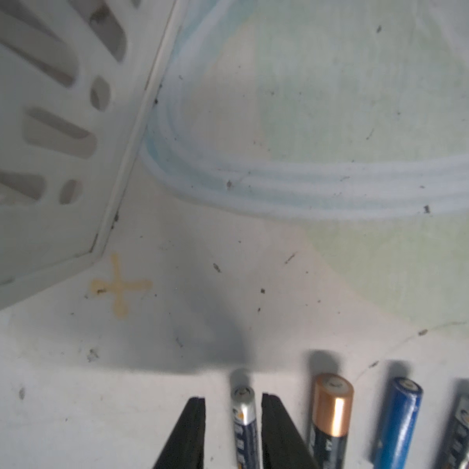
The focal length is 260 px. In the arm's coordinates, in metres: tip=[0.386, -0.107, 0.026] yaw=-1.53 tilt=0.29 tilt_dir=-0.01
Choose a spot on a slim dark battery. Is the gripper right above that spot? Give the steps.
Slim dark battery: at (244, 422)
Where the gripper would land: (233, 371)
Offset right in the image ≈ 0.004 m
Offset up in the image ≈ -0.017 m
Image right, in the arm's axes = (cos(yaw), sin(yaw)) = (cos(-1.53), sin(-1.53)) = (0.041, -0.999)
Image up, in the arm's axes = (-sin(yaw), cos(yaw)) = (0.999, 0.041)
Move = offset right × image right + offset up × image up = 0.004 × (0.041, -0.999) + (-0.017) × (0.999, 0.041) = (-0.017, -0.005) m
Goal = tip + move = (0.386, -0.107) + (-0.017, -0.005) = (0.369, -0.112) m
Length of the move = √((-0.017)² + (-0.005)²) = 0.018 m
Lined up (within 0.02 m)? 0.018 < 0.02, so yes
